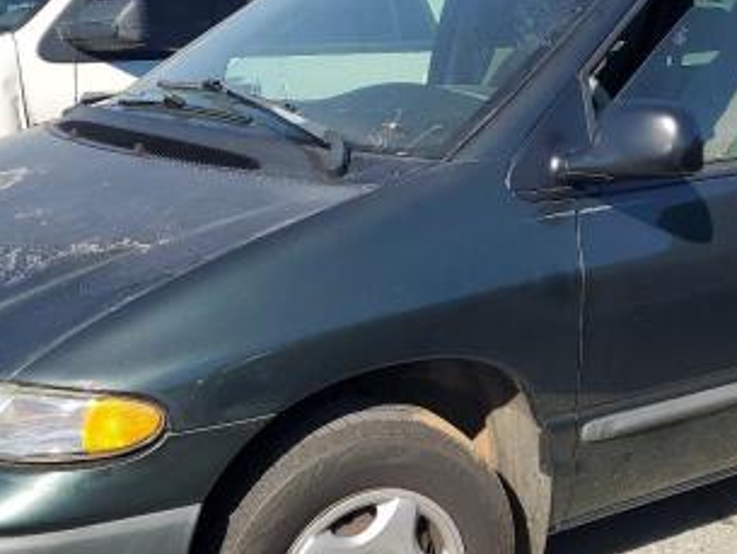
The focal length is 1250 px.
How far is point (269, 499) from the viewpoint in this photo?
247 cm

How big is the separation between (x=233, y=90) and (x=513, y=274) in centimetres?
109

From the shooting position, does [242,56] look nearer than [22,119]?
Yes

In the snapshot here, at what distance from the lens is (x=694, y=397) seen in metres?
3.07

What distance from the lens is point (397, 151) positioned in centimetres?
286

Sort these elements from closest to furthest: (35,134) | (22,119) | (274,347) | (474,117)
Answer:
1. (274,347)
2. (474,117)
3. (35,134)
4. (22,119)

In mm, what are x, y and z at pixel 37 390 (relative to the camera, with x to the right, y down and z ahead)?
(-602, 208, 2326)

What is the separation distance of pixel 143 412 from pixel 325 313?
40cm

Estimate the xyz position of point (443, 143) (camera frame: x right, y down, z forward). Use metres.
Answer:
(0.17, -0.30, 2.83)

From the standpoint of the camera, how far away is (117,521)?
7.66ft

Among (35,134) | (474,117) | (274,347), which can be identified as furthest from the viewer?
(35,134)

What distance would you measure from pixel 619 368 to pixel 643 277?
0.22 metres

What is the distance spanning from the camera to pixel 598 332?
2830 millimetres

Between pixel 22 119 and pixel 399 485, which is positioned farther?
pixel 22 119

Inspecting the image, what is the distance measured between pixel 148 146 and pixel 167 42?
255cm

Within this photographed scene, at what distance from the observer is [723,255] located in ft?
9.85

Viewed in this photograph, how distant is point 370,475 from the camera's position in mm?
2583

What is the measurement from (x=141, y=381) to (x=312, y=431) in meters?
0.41

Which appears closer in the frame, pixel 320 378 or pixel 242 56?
pixel 320 378

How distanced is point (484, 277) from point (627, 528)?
4.77 feet

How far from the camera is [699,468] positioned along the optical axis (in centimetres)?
322

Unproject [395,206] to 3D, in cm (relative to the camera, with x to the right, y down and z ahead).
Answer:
(6, -15, 265)

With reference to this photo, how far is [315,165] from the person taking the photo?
9.30ft
